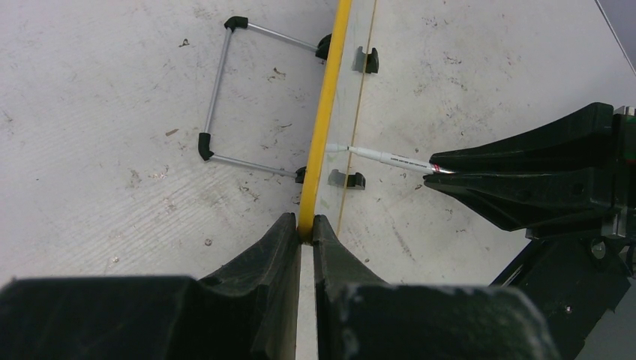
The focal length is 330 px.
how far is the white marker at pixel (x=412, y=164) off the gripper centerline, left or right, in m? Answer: Right: 0.086 metres
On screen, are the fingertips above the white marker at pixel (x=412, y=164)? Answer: No
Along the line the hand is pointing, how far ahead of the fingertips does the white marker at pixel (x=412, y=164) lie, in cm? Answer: 10.7 centimetres
